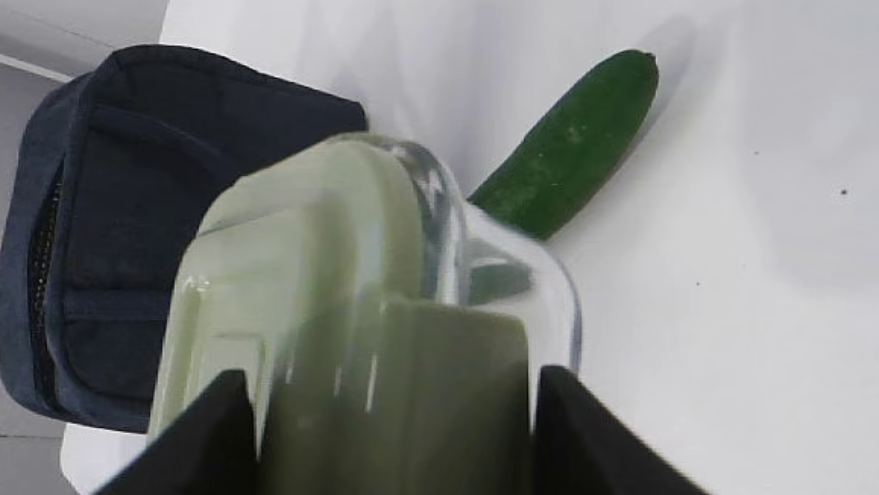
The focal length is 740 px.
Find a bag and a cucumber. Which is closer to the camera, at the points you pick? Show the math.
Bag: at (131, 149), depth ≈ 41.6 cm
Cucumber: at (567, 157), depth ≈ 34.2 cm
Compare the depths: 34.2 < 41.6
Closer to the camera: cucumber
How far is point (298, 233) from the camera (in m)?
0.127
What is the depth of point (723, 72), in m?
0.335
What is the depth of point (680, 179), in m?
0.340
